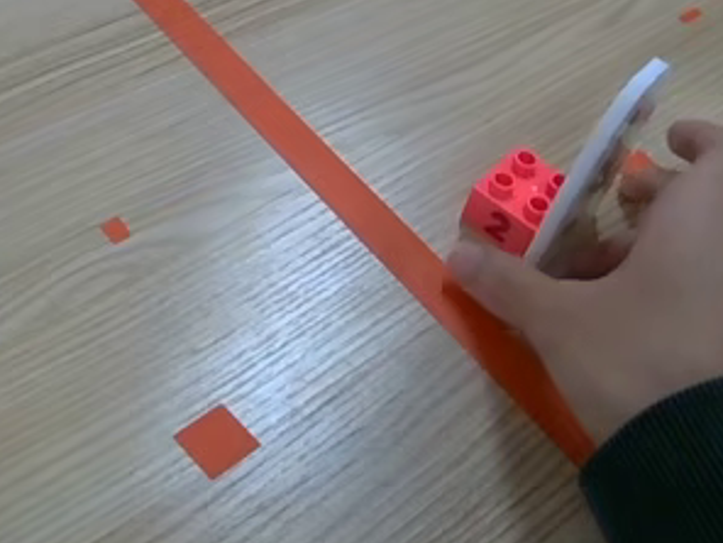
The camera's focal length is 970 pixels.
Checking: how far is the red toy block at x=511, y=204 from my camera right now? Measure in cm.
35.5 cm.
